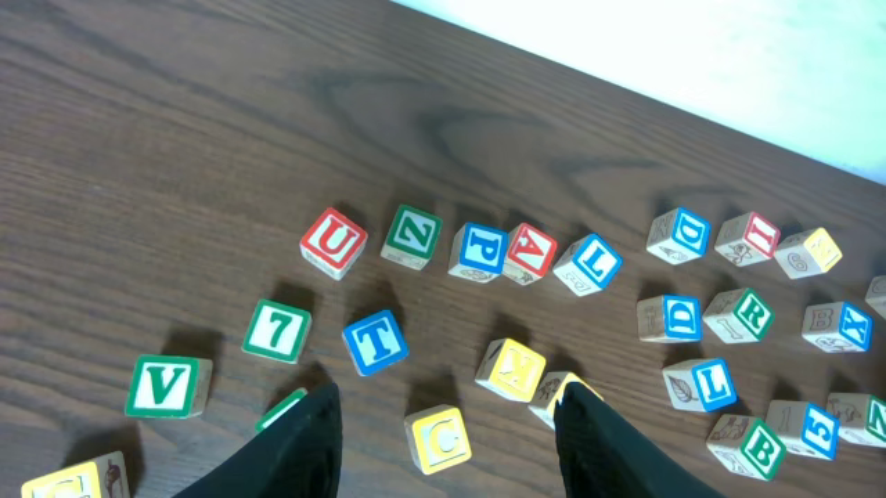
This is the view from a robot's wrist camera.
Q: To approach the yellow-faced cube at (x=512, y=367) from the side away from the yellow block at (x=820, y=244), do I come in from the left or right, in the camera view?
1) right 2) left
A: 2
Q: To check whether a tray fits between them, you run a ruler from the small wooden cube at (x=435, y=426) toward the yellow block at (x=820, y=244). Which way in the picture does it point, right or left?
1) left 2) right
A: 2
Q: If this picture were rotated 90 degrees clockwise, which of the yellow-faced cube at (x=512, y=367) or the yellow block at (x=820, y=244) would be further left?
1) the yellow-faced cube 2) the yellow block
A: 1
